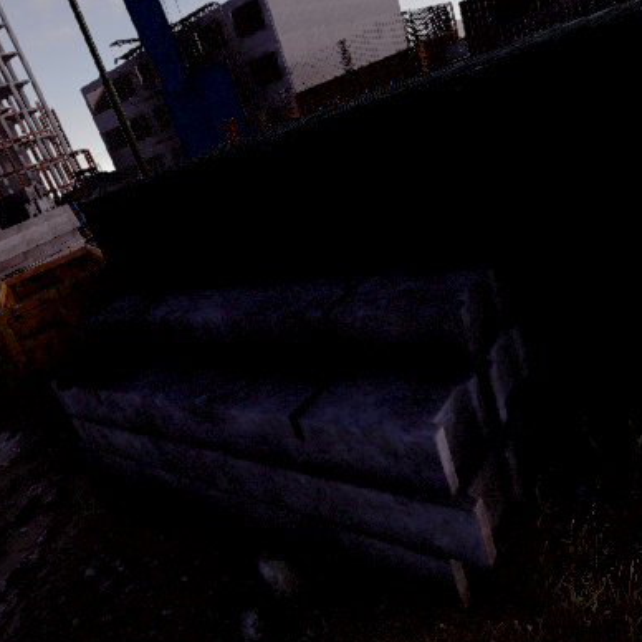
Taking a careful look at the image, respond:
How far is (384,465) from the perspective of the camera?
290 centimetres

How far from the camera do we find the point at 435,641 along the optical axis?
2832 millimetres

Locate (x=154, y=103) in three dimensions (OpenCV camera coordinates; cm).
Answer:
(-1611, -2087, 4889)

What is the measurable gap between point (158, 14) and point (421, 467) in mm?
49020

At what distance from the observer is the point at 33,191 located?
17429 mm

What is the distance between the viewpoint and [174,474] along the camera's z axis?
4.33 meters

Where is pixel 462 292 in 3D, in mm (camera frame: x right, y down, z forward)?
(772, -166, 3099)

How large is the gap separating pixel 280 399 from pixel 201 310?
136 centimetres

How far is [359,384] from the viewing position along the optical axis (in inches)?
129

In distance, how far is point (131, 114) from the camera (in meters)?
50.8

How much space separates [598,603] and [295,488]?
1699mm

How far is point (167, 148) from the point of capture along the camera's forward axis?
1999 inches

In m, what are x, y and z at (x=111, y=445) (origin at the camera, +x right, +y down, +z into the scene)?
(-2.00, 1.18, 4.82)

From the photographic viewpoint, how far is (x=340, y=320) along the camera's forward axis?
11.1 ft

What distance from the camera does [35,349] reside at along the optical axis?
6.94 m

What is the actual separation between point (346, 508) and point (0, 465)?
5406mm
